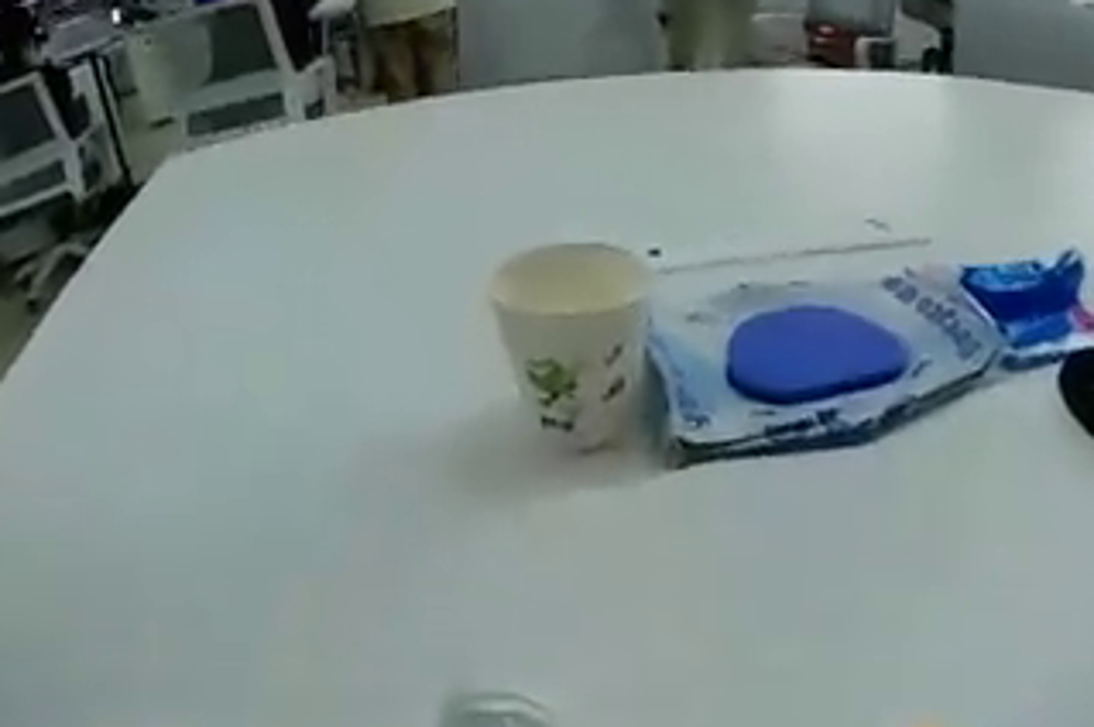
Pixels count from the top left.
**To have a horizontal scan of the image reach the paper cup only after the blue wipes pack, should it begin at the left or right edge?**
Right.

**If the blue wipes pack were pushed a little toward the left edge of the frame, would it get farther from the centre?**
No.

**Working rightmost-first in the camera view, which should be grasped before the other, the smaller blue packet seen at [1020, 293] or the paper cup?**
The smaller blue packet.

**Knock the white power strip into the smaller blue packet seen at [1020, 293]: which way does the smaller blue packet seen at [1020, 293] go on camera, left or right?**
Right.

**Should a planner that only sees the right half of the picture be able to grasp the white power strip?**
Yes.

